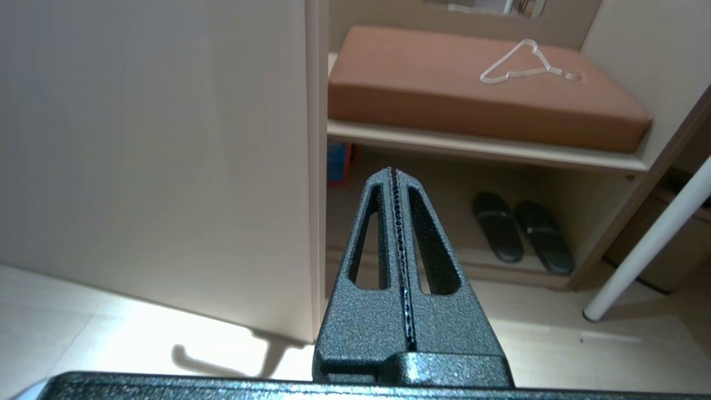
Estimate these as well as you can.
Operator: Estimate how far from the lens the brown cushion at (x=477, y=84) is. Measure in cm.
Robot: Around 79.6 cm
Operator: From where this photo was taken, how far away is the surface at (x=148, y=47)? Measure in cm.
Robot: Around 45.7 cm
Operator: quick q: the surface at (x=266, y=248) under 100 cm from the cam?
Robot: Yes
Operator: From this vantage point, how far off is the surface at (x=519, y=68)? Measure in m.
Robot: Around 0.897 m
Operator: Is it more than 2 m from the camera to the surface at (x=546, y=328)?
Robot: No
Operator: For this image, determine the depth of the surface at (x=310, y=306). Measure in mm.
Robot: Around 744 mm
